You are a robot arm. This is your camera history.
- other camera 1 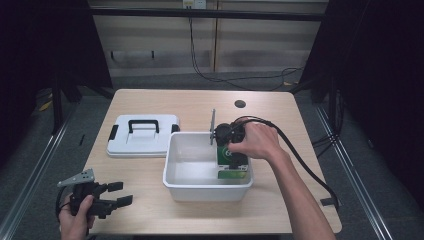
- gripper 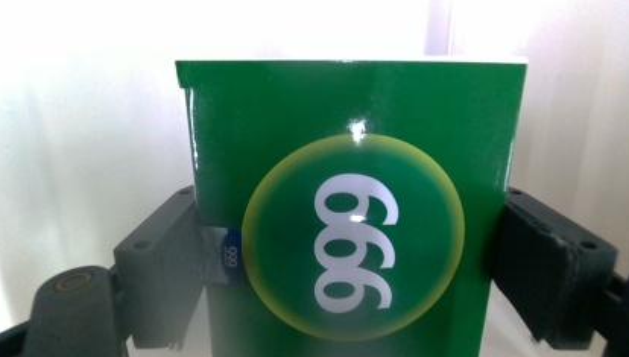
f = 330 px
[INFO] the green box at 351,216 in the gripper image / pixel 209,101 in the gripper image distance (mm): 41
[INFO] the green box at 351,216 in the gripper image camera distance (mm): 77
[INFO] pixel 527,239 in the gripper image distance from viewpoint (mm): 72
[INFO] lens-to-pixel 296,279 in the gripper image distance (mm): 81
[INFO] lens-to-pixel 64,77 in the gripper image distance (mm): 201
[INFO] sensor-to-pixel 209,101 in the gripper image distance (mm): 72
